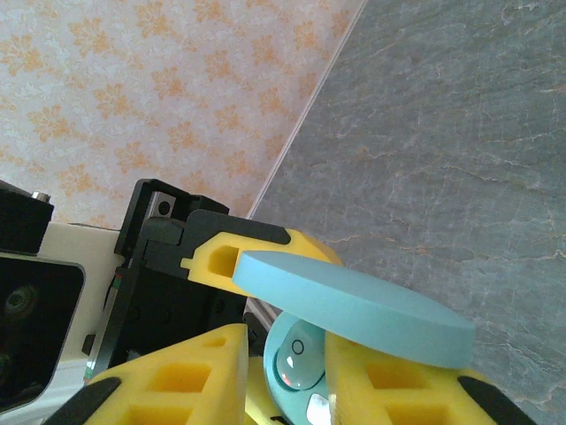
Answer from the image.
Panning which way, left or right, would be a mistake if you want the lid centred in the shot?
Left
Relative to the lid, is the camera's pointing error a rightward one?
No
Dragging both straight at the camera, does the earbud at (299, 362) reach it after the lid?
Yes
